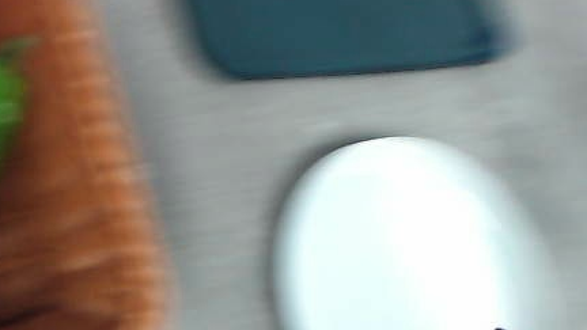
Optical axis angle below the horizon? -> 54 deg
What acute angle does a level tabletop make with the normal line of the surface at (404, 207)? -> 88 deg
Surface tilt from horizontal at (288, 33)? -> 2 deg
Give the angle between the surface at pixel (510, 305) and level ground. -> 20 deg
